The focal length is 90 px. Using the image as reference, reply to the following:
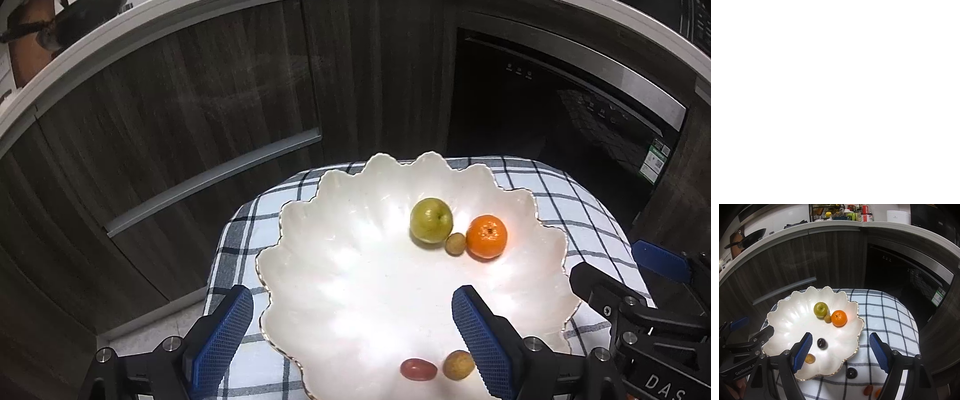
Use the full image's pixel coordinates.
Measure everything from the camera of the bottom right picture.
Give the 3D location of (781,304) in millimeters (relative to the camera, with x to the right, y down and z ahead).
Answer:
(-204, -12, 274)

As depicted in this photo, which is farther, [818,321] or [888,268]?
[888,268]

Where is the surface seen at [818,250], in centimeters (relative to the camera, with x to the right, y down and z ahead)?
(-14.2, -37.1, 50.0)

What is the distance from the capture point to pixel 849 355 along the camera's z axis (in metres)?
0.162

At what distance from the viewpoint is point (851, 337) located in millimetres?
220

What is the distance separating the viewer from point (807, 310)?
12.51 inches

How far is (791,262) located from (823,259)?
21.7 centimetres

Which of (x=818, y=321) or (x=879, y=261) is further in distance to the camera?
(x=879, y=261)

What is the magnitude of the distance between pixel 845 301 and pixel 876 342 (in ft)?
0.653

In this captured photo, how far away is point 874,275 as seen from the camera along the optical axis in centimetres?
63.6

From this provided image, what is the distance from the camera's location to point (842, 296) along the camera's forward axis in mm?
288

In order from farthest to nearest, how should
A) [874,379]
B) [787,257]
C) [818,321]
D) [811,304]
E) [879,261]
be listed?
[879,261], [787,257], [811,304], [818,321], [874,379]

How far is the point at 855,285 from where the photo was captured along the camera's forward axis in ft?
2.732

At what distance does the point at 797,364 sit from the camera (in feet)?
0.220

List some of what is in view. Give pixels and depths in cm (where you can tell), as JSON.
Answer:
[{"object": "dark round fruit", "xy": [822, 343], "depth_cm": 22.0}, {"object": "reddish fruit", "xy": [868, 390]}]

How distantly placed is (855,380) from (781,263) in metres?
0.675

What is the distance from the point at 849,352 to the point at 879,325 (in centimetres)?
14.4

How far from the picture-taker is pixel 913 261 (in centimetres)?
29.4
